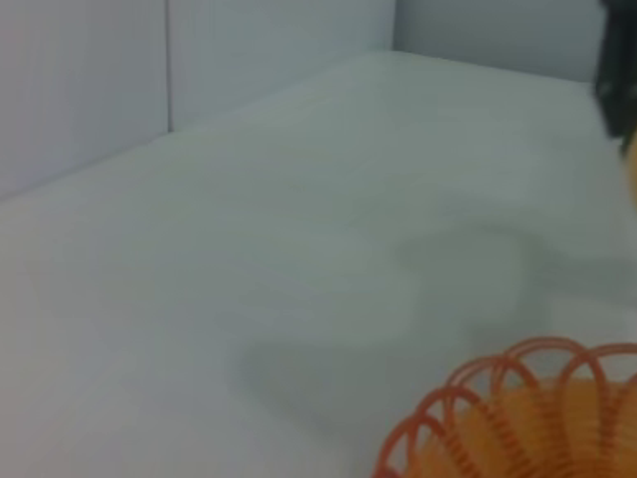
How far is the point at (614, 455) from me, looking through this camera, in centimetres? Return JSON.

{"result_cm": 34.8}

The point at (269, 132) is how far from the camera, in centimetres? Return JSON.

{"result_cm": 72.7}

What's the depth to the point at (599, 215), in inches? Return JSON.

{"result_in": 24.0}

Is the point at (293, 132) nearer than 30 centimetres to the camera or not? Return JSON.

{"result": false}

